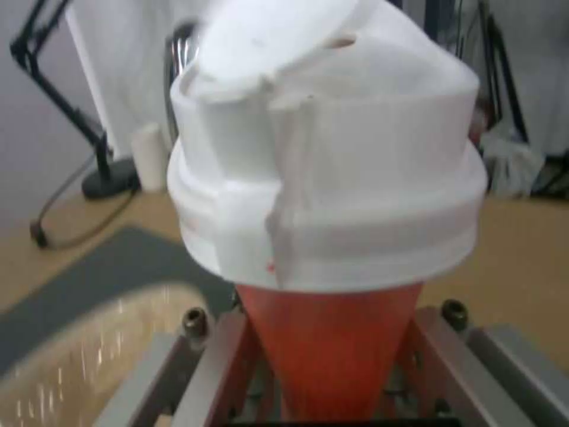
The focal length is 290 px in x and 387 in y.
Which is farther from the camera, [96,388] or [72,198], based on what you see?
[72,198]

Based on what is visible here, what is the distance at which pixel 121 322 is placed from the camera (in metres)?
0.261

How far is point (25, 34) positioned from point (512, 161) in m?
2.146

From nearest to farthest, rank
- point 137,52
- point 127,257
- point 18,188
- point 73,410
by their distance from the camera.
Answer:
point 73,410, point 127,257, point 137,52, point 18,188

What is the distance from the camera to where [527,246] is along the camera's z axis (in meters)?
0.359

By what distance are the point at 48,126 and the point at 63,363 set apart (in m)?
0.924

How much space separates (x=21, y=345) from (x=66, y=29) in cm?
83.7

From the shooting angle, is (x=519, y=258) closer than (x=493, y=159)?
Yes

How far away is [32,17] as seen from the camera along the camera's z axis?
1.873ft

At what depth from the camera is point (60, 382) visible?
9.28 inches

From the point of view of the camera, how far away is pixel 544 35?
2.100m

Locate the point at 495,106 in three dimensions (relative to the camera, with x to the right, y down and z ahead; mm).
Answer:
(1522, -585, 2062)

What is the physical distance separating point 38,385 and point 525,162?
212.4cm

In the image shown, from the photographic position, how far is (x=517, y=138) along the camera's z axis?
1824mm

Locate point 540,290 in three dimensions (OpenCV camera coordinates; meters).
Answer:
(0.275, 0.061, 0.307)

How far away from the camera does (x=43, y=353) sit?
239 millimetres

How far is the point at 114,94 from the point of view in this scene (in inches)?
35.65

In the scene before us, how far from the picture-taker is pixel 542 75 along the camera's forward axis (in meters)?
2.181

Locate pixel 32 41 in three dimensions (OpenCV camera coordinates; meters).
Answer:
(-0.532, -0.272, 0.600)

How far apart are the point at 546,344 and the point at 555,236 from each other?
0.533 feet

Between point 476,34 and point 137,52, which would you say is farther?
point 476,34

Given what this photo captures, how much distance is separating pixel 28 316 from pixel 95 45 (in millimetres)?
722

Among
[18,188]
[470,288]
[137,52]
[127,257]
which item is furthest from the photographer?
[18,188]
